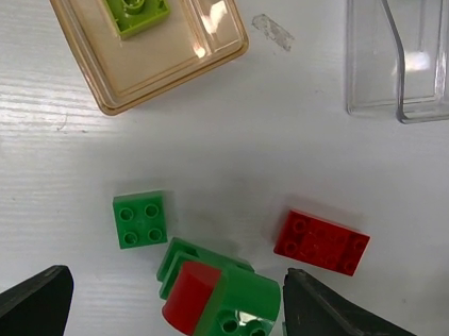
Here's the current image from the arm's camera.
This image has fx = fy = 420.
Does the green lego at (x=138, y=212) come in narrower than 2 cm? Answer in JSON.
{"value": false}
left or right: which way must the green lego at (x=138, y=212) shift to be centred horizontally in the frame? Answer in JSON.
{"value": "right"}
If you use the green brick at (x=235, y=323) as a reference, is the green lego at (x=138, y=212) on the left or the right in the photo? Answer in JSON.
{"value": "left"}
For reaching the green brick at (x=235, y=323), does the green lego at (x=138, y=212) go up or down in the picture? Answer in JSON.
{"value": "down"}
